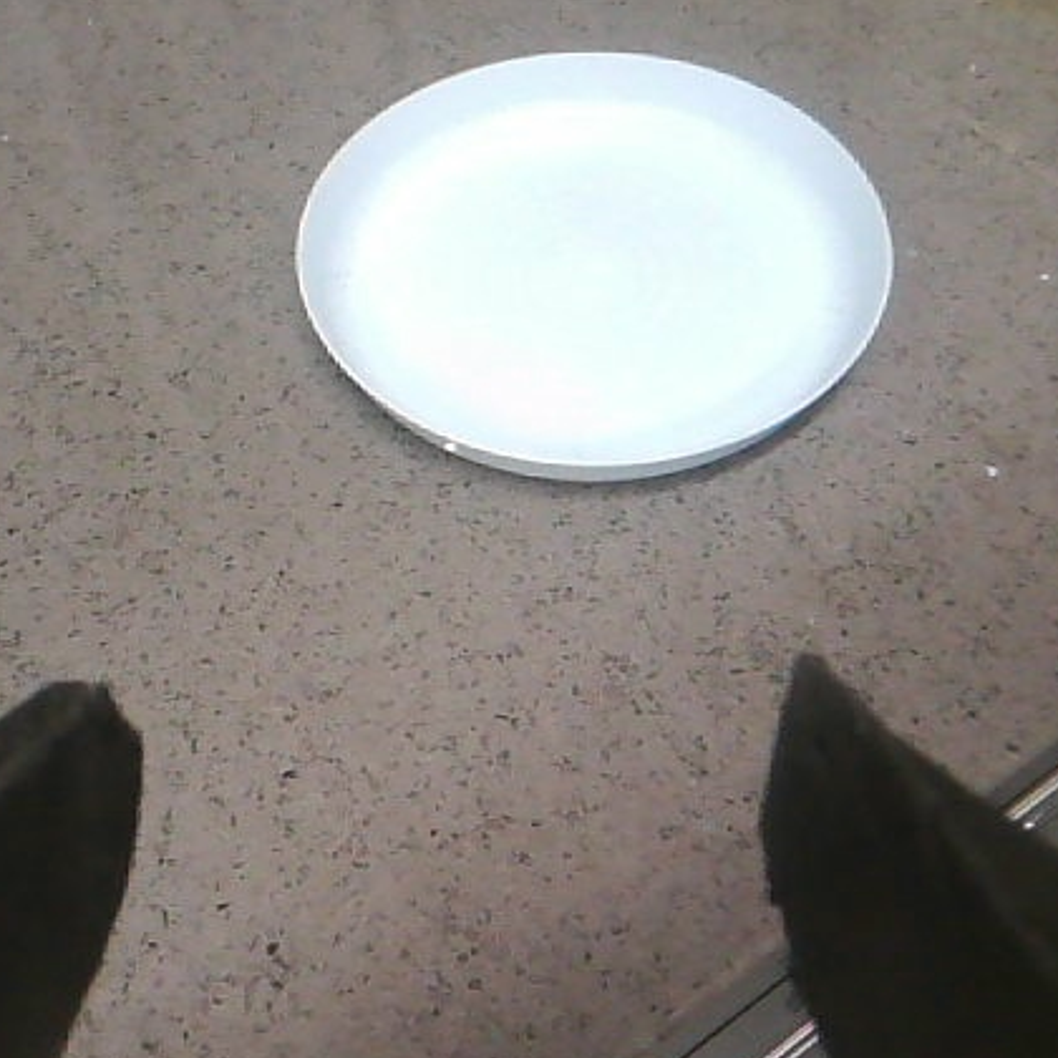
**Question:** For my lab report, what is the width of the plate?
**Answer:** 18.1 centimetres.

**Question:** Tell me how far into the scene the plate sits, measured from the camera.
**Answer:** 39.9 centimetres.

